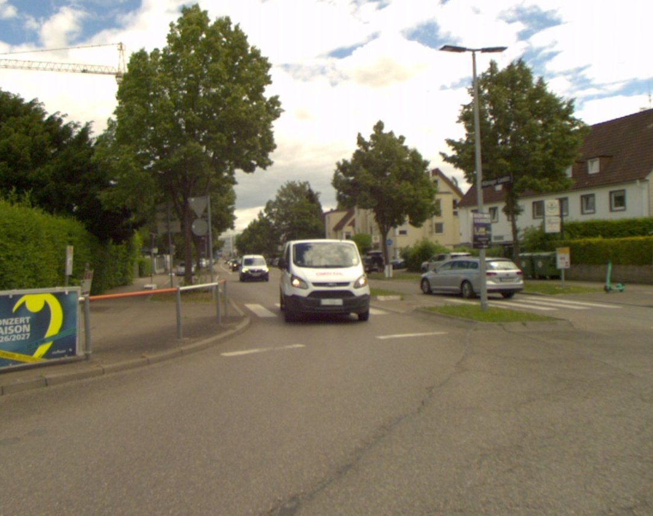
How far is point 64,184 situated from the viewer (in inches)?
741

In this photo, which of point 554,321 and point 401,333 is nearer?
point 401,333

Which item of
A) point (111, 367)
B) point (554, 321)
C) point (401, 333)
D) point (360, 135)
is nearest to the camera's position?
point (111, 367)

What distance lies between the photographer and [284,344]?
10191mm

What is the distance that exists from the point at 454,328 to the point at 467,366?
4132 mm

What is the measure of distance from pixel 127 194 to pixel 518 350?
1494 centimetres

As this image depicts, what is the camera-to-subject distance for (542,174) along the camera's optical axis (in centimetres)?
2382

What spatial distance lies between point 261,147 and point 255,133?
1490 mm

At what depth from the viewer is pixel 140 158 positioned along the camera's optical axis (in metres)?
18.3

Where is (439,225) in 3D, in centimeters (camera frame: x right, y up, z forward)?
(1428, 426, 7393)

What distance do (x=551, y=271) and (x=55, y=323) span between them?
26.9 meters

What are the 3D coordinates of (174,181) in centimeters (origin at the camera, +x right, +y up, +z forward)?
(-602, 298, 2061)

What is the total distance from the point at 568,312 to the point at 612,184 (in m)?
27.5

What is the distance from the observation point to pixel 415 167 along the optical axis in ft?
129

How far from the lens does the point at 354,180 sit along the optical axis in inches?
1593

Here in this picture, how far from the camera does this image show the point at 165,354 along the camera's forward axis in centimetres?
851

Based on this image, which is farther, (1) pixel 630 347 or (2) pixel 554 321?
(2) pixel 554 321

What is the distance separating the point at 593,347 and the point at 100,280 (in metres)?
17.4

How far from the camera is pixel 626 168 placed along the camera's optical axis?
39.9m

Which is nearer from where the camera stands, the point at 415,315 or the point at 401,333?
the point at 401,333

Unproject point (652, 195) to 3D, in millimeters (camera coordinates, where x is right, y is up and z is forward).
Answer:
(20589, 4012, 37542)

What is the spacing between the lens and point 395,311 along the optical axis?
16.3 m

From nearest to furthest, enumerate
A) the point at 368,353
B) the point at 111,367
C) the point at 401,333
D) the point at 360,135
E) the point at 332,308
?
the point at 111,367 < the point at 368,353 < the point at 401,333 < the point at 332,308 < the point at 360,135
